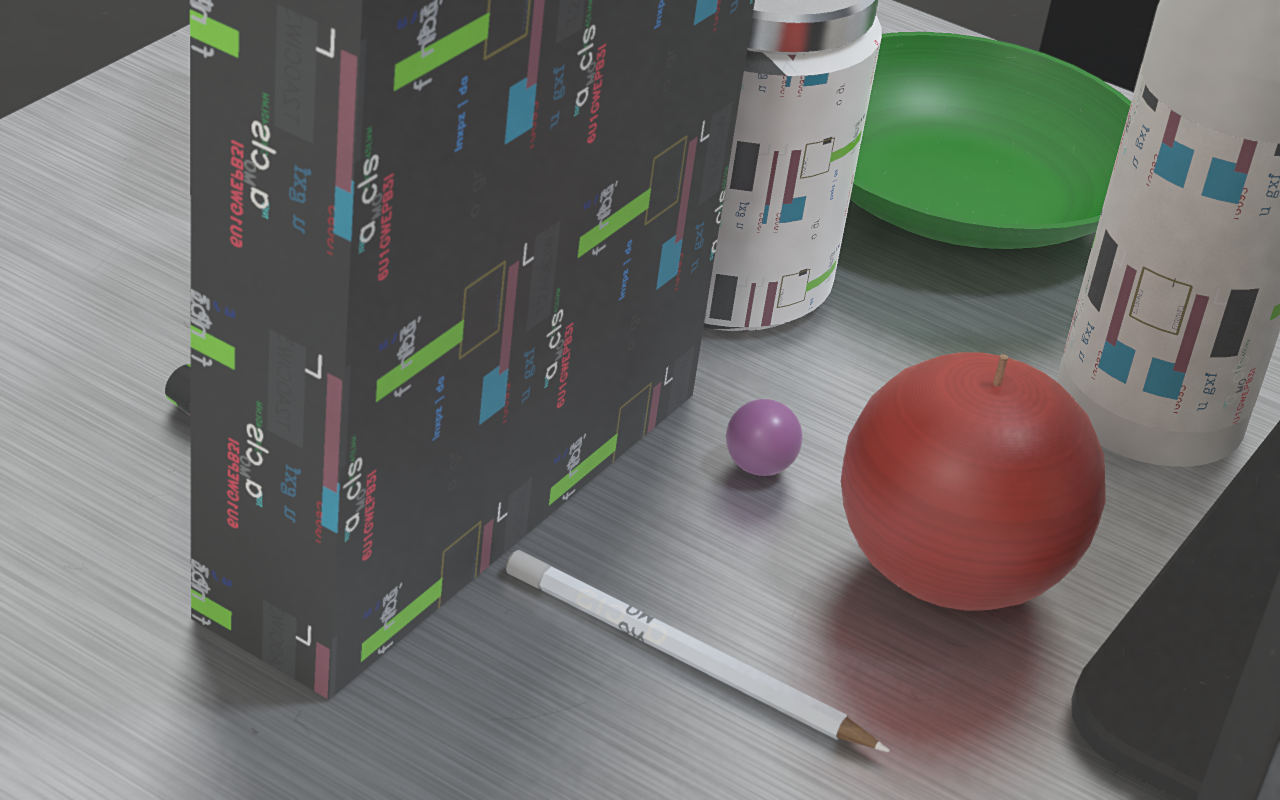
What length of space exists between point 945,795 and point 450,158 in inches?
9.16

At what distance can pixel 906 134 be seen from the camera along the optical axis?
97.1cm

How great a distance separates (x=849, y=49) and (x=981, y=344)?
0.131 metres

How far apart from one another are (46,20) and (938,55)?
158.6cm

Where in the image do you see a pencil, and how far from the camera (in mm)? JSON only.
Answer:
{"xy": [689, 650], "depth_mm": 700}

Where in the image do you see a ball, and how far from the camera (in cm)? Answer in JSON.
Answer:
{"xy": [764, 437], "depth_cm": 76.6}

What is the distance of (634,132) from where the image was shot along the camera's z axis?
69.0 centimetres

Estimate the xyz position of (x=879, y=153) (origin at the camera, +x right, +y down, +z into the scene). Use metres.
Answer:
(0.098, -0.100, 0.956)

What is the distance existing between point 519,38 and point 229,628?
199 mm

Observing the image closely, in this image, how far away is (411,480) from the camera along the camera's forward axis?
0.662 metres

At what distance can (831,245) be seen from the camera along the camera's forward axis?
2.765 ft

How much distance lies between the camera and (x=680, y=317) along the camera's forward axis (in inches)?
30.55

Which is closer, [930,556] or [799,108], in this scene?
[930,556]

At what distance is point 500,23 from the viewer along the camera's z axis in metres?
0.599

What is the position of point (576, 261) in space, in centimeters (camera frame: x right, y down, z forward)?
(-1.9, -4.1, 69.3)

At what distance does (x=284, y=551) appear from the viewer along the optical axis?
0.654 metres

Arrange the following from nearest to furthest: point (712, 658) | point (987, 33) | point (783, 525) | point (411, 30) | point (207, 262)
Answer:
1. point (411, 30)
2. point (207, 262)
3. point (712, 658)
4. point (783, 525)
5. point (987, 33)

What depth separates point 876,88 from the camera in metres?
0.975

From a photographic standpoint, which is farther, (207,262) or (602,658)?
(602,658)
